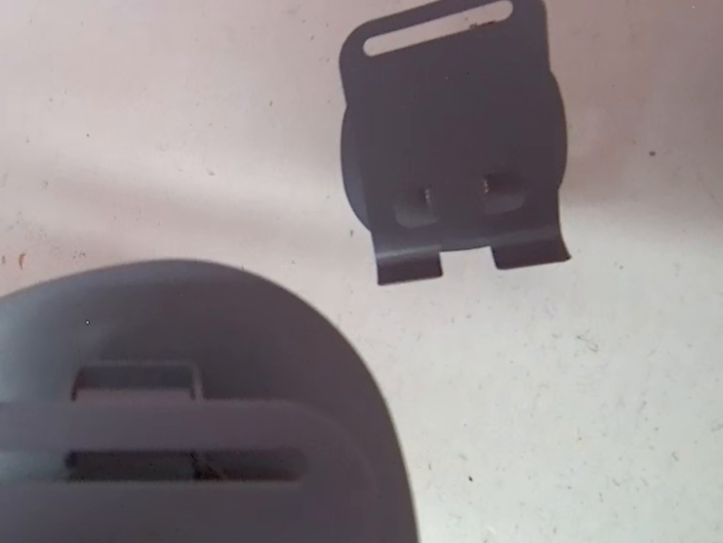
Camera-to-grey phone stand at pixel (134, 539) range? 2.9 inches
Depth comparison between the spot at (461, 83) and the spot at (392, 468): which is farther? the spot at (461, 83)
For this image, determine the depth of the spot at (222, 102). 12.4 inches
For the spot at (182, 76) and the spot at (697, 458), how much farther from the camera is the first? 1.8 inches
Work out how far the spot at (653, 186) is from the camera's viewpoint. 11.2 inches
Distance of the spot at (602, 191) from the lens? 11.3 inches
Please compute the straight-line distance between the spot at (222, 102) and the grey phone stand at pixel (134, 539). 10.5 inches
how far is the spot at (461, 83) from the spot at (392, 468) in real life 6.1 inches
